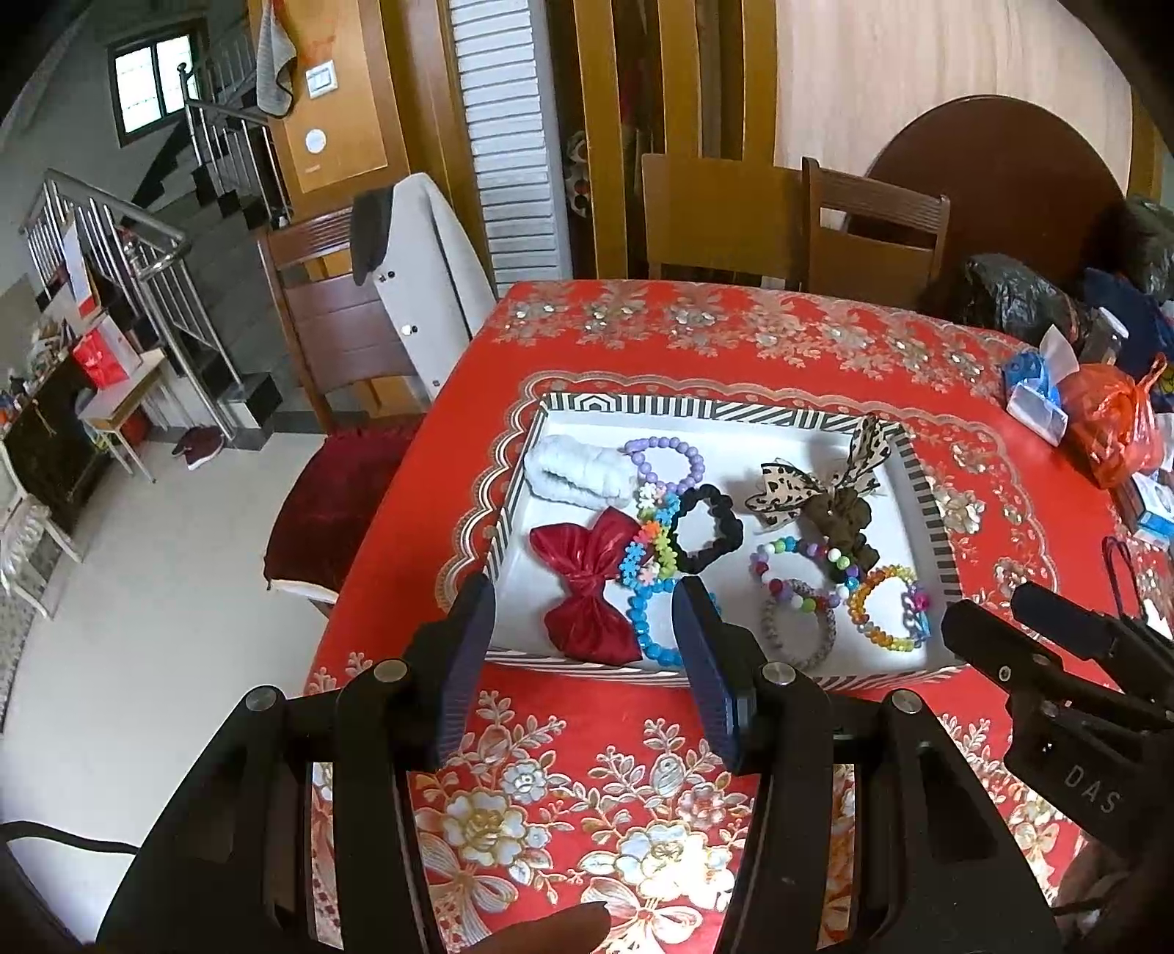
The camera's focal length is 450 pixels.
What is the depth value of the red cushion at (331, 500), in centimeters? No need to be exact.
around 80cm
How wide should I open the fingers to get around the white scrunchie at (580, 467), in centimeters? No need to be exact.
around 5cm
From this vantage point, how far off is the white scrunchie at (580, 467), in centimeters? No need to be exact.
around 33cm
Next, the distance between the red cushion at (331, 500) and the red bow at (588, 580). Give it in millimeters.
around 720mm
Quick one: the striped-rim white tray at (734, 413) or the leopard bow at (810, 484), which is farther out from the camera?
the striped-rim white tray
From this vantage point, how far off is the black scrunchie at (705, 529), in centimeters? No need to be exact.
around 32cm
